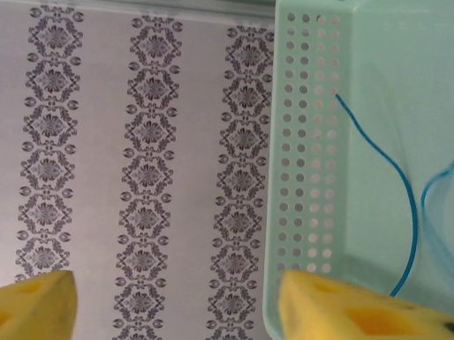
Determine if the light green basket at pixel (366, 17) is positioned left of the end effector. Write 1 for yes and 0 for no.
0
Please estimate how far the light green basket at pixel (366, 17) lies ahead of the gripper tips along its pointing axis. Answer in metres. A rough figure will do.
The gripper's remaining advance to be level with the light green basket at pixel (366, 17) is 0.28 metres.
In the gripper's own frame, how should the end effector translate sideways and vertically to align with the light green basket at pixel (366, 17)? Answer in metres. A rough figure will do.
Aligning the claw with the light green basket at pixel (366, 17) in the gripper's own frame takes 0.18 metres right and 0.05 metres up.
